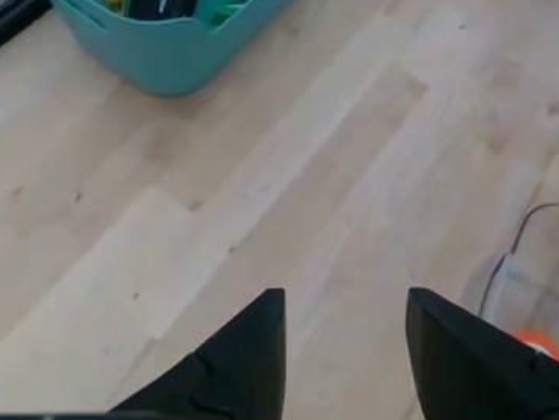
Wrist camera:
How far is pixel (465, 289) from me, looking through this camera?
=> 0.431 m
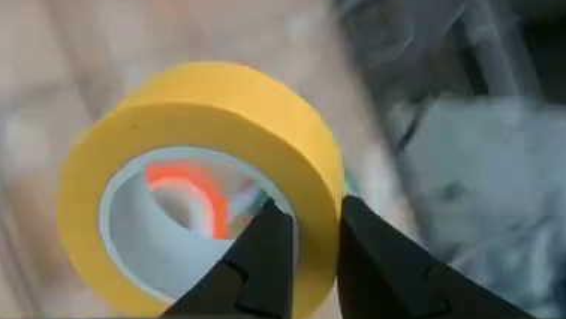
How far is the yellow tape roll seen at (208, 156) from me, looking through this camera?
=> 0.094 m
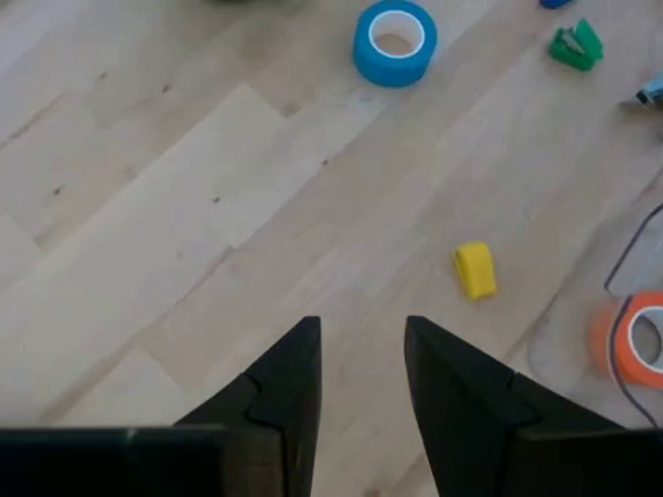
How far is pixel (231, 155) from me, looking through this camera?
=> 0.336 m
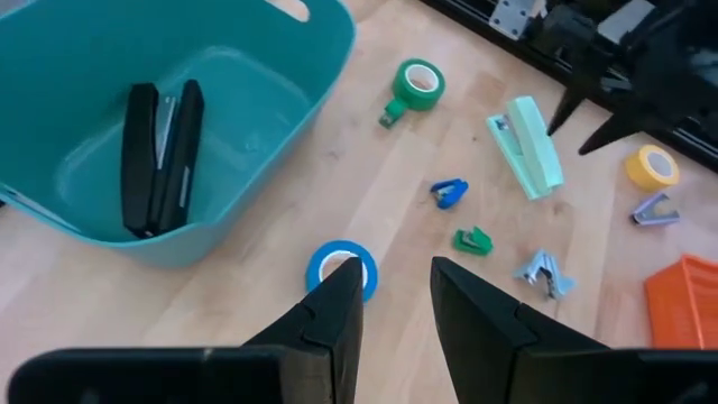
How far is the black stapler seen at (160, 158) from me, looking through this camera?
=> 0.314 m
